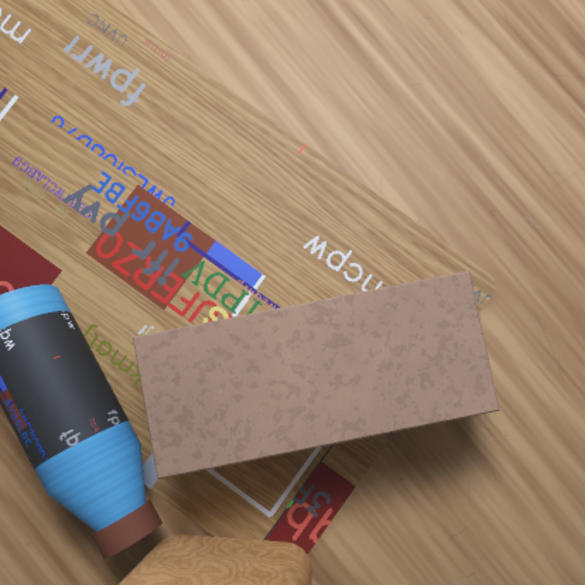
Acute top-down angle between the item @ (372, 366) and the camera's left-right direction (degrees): 11°
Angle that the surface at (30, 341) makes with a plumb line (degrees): 63°
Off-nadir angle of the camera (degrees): 8°
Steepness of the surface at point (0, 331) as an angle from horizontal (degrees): 4°
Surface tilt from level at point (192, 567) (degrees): 90°
